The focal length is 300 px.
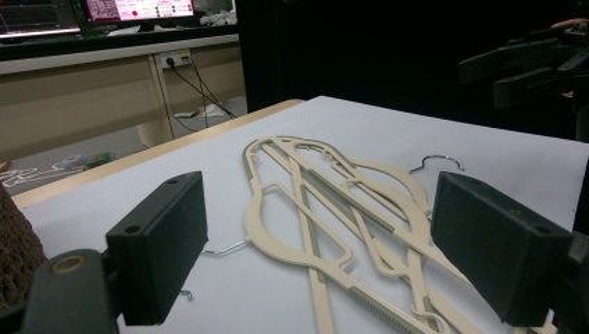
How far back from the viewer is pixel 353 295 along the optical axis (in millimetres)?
242

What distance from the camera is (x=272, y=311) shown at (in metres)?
0.232

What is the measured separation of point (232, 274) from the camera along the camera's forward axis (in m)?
0.264

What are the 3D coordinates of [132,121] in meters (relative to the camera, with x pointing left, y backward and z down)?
(0.833, -1.544, -0.233)

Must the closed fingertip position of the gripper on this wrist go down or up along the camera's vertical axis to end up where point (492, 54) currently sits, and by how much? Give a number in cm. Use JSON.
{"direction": "up", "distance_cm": 12.4}

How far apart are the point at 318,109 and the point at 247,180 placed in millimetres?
308

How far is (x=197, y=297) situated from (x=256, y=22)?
139.6 centimetres

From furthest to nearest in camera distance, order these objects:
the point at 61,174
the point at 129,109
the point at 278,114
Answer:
the point at 61,174 → the point at 129,109 → the point at 278,114

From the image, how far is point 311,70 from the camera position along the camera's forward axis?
54.77 inches

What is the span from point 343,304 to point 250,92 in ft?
4.591

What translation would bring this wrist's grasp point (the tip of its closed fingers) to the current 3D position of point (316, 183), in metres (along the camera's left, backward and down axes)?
(-0.018, -0.278, 0.013)

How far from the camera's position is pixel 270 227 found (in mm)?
319

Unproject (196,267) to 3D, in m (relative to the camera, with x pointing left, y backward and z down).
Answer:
(0.089, -0.273, 0.092)

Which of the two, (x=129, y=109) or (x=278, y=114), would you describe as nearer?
(x=278, y=114)

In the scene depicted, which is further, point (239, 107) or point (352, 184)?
point (239, 107)

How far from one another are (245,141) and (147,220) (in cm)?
45.8

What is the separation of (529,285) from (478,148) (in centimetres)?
46.0

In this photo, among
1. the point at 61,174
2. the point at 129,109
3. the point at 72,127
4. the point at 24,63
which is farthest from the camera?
the point at 61,174

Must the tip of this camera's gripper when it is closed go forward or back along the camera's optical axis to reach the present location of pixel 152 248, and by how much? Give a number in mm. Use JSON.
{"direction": "back", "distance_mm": 47}

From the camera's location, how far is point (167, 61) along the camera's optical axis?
1.569m

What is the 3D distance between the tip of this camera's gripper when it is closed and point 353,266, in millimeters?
179

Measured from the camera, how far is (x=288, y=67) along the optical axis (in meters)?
1.488

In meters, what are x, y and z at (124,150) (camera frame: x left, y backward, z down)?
(1.126, -1.984, -0.106)

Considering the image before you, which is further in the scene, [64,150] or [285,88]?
[64,150]

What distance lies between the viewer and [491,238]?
7.5 centimetres

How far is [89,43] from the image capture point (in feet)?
3.614

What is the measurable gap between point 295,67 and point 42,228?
50.91 inches
